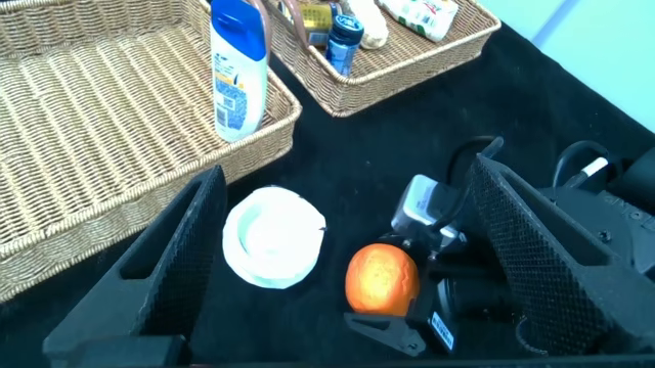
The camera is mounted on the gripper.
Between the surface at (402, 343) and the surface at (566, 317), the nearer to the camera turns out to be the surface at (566, 317).
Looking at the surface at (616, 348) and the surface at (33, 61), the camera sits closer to the surface at (616, 348).
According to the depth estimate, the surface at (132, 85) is 16.6in from the camera.
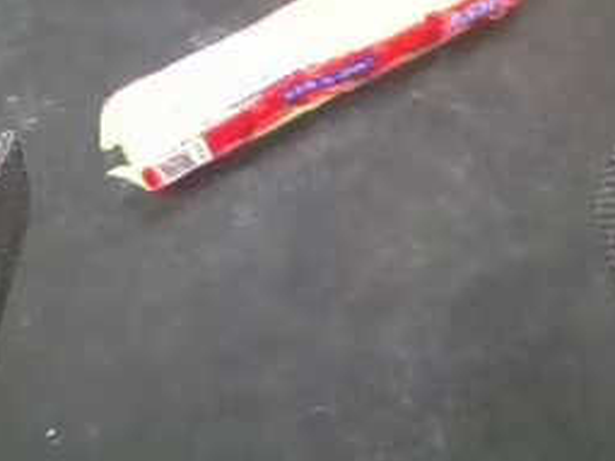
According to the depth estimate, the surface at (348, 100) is 9.4in from the camera.
